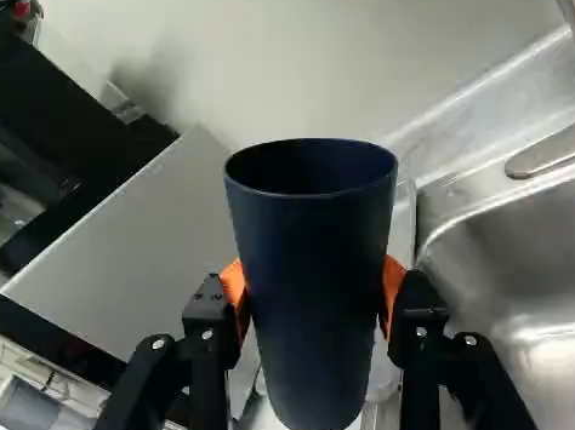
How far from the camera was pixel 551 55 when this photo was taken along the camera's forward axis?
31.4 centimetres

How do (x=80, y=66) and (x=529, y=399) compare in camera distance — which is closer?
(x=529, y=399)

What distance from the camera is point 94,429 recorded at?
0.10m

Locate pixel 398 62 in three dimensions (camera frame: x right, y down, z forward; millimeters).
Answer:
(161, -222, 400)

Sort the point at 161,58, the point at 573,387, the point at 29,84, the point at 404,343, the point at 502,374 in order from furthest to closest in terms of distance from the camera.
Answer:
the point at 161,58
the point at 29,84
the point at 573,387
the point at 404,343
the point at 502,374

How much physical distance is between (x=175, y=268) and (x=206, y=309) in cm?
29.1

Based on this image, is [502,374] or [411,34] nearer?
[502,374]

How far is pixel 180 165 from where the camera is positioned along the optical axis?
0.46 m

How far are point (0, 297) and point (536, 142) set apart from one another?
604mm

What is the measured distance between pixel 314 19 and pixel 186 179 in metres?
0.30

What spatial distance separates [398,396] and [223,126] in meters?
0.52

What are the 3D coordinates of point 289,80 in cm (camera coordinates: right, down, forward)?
(0.4, -22.3, 47.4)

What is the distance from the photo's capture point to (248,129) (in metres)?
0.57

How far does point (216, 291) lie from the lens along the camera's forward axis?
0.14m

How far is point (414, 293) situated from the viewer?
0.401ft

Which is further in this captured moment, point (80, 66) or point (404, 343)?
point (80, 66)

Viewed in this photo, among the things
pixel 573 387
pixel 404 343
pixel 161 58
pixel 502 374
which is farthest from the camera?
pixel 161 58

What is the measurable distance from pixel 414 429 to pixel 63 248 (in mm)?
364

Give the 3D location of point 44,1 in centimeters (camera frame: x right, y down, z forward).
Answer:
(-43.7, -38.5, 53.3)

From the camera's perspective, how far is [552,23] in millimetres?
310

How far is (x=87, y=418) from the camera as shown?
0.52 m

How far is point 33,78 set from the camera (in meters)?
0.40

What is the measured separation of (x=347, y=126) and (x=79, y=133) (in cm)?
39.8
